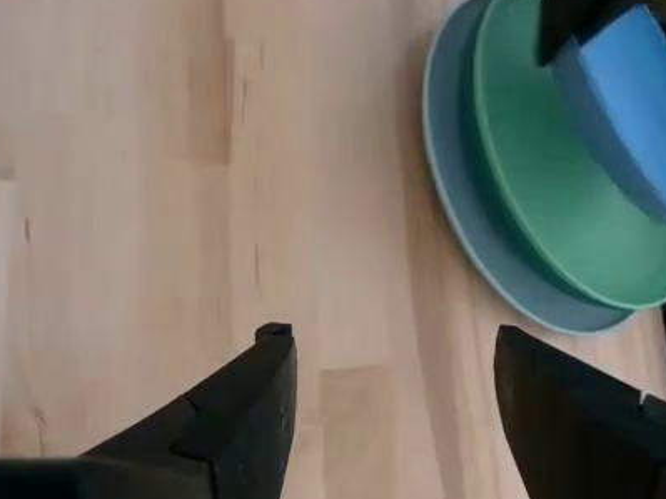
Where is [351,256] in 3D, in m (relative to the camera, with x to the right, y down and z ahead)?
(0.011, 0.004, 0.304)

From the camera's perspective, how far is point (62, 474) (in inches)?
1.36

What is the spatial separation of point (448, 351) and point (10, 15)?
28.0 cm

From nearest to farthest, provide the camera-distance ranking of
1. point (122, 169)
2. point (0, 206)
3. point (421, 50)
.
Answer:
point (0, 206) → point (122, 169) → point (421, 50)

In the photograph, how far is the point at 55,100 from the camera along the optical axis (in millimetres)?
242

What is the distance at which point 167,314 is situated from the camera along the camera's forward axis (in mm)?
248

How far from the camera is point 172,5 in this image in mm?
280

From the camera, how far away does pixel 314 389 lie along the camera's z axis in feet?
0.908

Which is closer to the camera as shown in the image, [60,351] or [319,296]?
[60,351]

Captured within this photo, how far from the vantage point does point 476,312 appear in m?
0.343

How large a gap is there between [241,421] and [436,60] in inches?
12.71

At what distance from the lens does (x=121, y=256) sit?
0.243 metres

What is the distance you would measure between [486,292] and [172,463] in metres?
0.318

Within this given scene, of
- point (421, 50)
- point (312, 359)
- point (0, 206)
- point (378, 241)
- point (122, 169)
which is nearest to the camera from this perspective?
point (0, 206)

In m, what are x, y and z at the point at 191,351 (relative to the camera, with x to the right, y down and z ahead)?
(-0.065, 0.047, 0.250)

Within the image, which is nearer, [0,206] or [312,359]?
[0,206]

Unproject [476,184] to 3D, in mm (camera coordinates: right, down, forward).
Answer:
(90, -41, 335)

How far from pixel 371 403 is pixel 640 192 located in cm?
19.2

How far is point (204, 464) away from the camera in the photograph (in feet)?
0.184

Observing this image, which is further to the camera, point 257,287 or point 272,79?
point 272,79

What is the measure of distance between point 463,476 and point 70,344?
0.225 m

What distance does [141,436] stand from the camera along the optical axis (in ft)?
0.205

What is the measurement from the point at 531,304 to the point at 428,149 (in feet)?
0.397
